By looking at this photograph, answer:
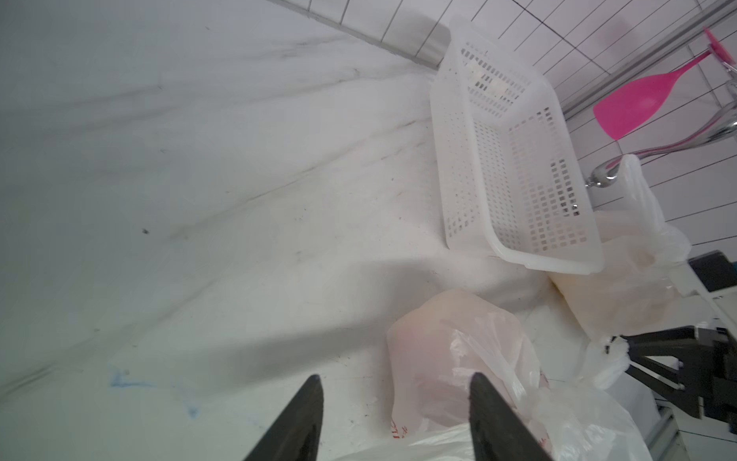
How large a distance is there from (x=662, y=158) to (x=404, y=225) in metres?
0.66

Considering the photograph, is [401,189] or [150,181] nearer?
[150,181]

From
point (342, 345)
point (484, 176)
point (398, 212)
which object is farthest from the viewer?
point (484, 176)

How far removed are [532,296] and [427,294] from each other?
0.772 feet

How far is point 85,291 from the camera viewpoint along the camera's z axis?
19.5cm

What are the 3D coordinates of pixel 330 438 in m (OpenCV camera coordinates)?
(-0.034, 0.174, 0.238)

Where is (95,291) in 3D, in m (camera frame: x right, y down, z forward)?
(-0.188, 0.039, 0.197)

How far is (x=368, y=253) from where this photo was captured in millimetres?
312

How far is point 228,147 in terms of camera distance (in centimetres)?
26.9

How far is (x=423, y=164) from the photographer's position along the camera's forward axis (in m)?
0.40

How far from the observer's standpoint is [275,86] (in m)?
0.32

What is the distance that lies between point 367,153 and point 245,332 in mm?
239

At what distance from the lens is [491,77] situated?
44.3 centimetres

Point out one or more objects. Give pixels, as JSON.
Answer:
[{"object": "peach", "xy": [440, 365]}]

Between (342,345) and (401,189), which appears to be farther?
(401,189)

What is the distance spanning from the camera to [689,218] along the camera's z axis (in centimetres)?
51.5

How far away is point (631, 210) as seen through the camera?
371 mm

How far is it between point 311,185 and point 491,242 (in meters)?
0.20
